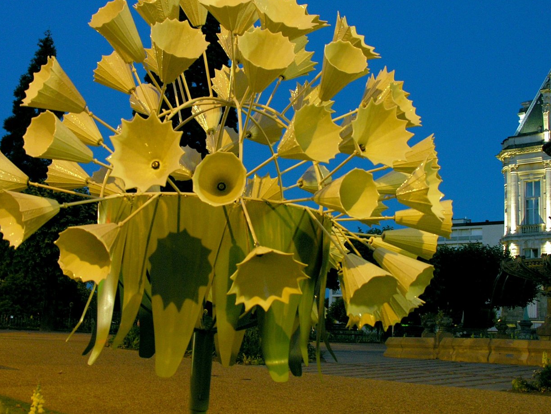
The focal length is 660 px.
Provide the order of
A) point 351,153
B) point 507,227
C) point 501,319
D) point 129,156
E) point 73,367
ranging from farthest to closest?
point 507,227 → point 501,319 → point 73,367 → point 351,153 → point 129,156

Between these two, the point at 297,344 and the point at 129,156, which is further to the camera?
the point at 297,344

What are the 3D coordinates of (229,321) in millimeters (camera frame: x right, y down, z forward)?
(-183, 459, 2643)

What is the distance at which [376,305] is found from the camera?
2434 mm

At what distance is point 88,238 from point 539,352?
64.8 ft

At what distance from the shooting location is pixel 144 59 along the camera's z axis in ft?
9.12

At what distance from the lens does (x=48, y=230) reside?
3591 cm

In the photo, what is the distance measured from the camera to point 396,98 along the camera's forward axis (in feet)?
9.33

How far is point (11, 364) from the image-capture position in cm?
1370

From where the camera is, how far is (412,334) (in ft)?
125

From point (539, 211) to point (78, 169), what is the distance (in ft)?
176

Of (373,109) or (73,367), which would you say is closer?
(373,109)

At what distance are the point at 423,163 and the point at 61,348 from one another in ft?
62.0

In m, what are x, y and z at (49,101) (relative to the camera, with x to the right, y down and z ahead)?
(-0.92, -0.43, 2.66)

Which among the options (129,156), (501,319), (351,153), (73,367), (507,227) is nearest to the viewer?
(129,156)

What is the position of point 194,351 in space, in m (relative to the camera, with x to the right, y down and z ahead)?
(-0.37, 0.66, 3.01)

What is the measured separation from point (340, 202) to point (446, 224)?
0.56m

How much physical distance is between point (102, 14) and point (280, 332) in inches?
58.7

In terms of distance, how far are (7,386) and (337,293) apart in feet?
224

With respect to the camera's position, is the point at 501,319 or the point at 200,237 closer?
the point at 200,237

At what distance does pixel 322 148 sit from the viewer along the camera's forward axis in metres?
2.39

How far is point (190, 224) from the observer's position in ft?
8.24

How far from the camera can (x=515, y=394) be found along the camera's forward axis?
11755mm
